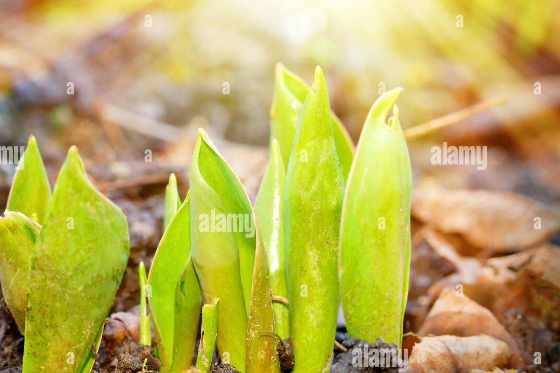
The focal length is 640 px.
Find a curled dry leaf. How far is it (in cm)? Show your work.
Location: (467, 323)
Endpoints: (433, 307), (519, 350)
Span in the image = sqrt((519 - 433)^2 + (350 - 307)^2) = 96 px
Real span: about 3.4 cm
Distance from the camera = focal length * real span / span in the image = 640 * 3.4 / 96 = 22.7 cm
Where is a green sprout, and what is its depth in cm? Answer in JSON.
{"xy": [313, 243], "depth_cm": 18.2}
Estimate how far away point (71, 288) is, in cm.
16.8
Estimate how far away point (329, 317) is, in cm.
18.5
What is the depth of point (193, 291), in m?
0.18
